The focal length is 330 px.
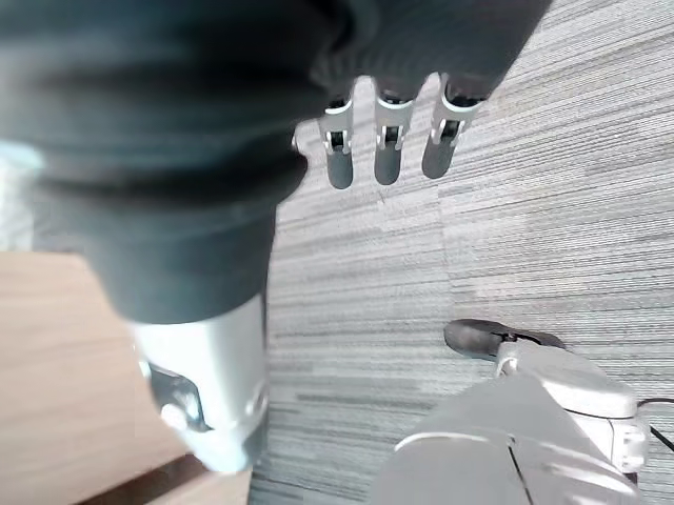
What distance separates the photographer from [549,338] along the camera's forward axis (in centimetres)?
52.1

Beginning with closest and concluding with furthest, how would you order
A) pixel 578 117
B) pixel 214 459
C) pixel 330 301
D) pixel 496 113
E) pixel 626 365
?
pixel 214 459 → pixel 626 365 → pixel 578 117 → pixel 496 113 → pixel 330 301

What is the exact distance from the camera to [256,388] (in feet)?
0.31

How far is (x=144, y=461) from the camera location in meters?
0.61

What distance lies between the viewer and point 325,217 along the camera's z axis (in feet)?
2.51

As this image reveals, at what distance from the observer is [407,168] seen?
67.4cm

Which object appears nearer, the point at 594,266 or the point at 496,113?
the point at 594,266

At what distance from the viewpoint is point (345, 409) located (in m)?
0.69

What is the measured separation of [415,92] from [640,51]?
0.65 m

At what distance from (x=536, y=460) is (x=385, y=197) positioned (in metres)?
0.58

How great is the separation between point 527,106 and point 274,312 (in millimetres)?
655

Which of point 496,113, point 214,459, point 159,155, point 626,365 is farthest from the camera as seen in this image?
point 496,113

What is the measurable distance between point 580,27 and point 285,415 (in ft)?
3.03

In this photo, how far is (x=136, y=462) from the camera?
1.960 feet

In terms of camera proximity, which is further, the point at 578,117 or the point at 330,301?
the point at 330,301

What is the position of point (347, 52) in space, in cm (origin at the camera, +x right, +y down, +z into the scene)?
(0.5, -4.0, 6.2)

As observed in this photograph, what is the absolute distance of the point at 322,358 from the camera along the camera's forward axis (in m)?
0.73

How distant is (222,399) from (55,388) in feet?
1.94

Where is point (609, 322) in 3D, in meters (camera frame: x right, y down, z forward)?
(0.429, 0.080, 0.495)

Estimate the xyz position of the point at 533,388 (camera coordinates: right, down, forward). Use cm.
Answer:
(16.1, 9.1, 25.3)

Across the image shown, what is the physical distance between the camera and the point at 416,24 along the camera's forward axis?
62 millimetres

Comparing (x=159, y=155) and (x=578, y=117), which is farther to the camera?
(x=578, y=117)

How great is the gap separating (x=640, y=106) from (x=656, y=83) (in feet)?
0.13
